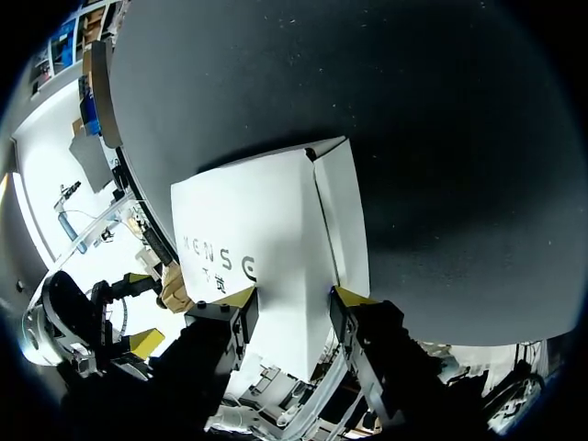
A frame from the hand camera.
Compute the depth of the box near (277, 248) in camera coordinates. Somewhere near 10.2 cm.
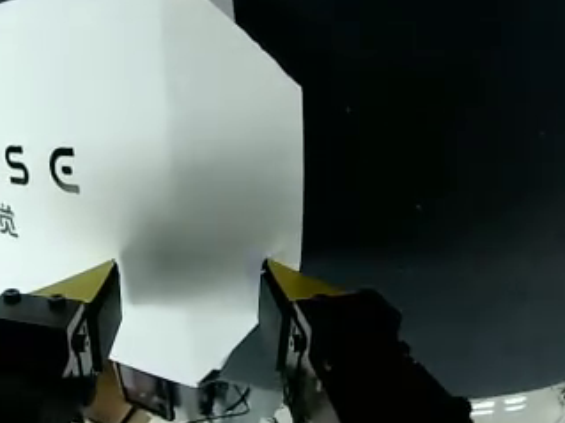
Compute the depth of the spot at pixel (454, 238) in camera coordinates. Somewhere near 13.3 cm.
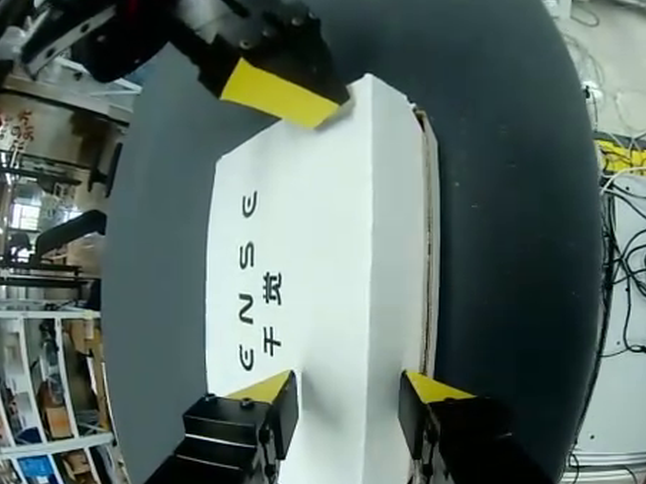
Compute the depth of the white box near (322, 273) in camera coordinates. Somewhere near 12.0 cm.
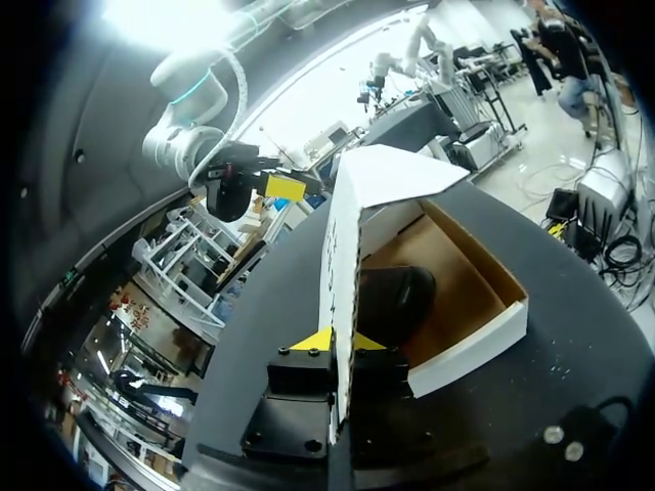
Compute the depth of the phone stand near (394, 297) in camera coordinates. Somewhere near 18.9 cm.
